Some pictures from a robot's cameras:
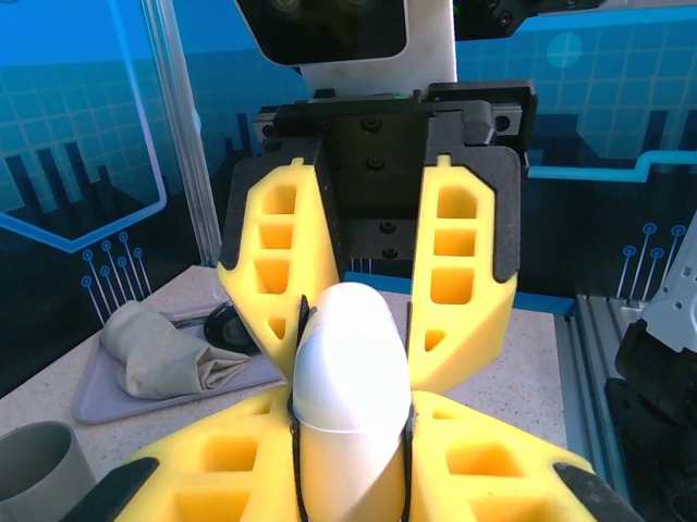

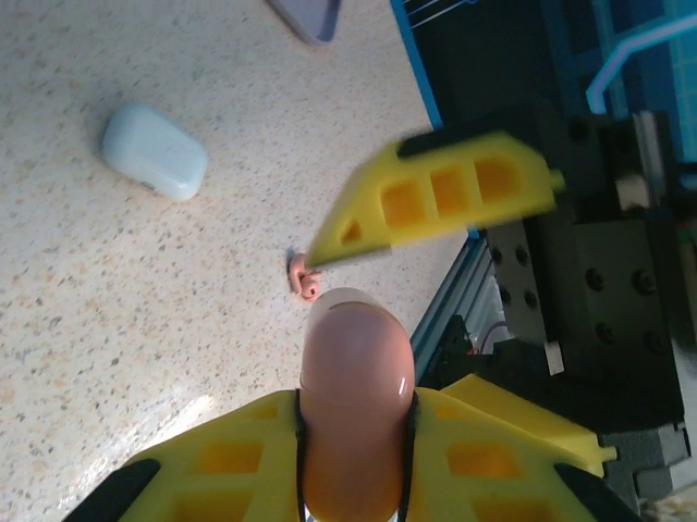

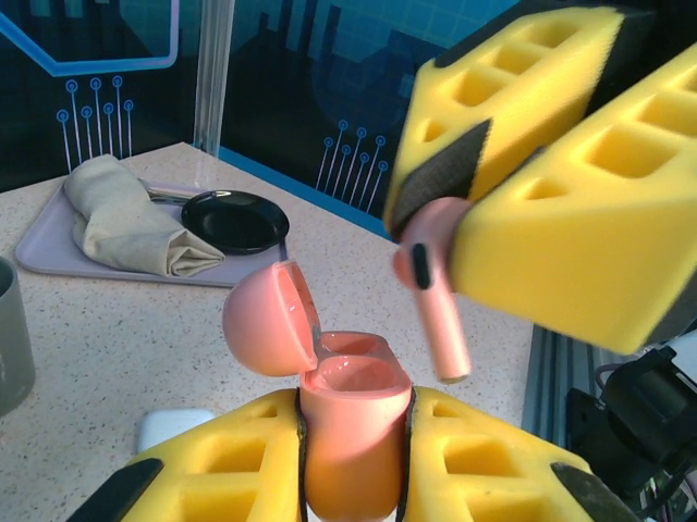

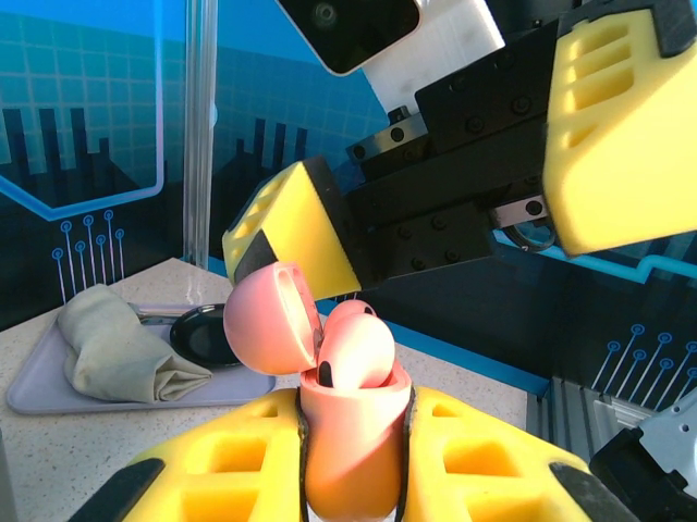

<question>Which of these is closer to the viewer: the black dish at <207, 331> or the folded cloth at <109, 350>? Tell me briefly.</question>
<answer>The folded cloth, I think.</answer>
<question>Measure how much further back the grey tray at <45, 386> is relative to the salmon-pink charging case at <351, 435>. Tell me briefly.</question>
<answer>The gap is 432 mm.</answer>
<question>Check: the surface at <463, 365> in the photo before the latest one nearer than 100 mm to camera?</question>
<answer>Yes.</answer>
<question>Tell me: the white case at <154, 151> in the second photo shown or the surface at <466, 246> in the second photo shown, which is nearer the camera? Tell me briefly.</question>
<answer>Closer: the white case at <154, 151> in the second photo shown</answer>
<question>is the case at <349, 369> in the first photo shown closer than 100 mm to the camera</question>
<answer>Yes.</answer>
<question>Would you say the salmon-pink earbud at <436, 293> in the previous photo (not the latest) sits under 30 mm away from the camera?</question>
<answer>No.</answer>
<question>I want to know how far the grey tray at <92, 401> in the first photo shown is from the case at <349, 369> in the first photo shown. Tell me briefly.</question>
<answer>roughly 606 mm</answer>
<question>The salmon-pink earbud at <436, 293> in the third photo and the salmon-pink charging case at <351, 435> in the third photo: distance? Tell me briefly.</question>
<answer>Best guess: 28 mm.</answer>
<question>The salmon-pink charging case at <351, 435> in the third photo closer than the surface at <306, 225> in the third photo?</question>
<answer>Yes.</answer>
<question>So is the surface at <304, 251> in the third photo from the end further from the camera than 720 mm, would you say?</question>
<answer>No.</answer>
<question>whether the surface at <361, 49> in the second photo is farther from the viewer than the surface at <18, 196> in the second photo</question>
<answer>Yes.</answer>
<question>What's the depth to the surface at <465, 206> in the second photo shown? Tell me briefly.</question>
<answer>Depth: 101 mm.</answer>
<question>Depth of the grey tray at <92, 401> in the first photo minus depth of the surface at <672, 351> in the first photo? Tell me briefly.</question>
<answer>by 189 mm</answer>
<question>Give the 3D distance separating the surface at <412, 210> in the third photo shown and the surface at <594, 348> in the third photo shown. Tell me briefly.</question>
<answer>The distance is about 659 mm.</answer>
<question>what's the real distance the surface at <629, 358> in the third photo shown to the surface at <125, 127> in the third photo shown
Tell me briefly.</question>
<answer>About 857 mm, straight-line.</answer>
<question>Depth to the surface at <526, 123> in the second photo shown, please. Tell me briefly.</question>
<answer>97 mm, roughly.</answer>
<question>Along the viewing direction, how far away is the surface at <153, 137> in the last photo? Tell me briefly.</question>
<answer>Roughly 730 mm from the viewpoint.</answer>
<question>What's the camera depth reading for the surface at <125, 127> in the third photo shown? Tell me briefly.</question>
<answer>Estimated at 686 mm.</answer>
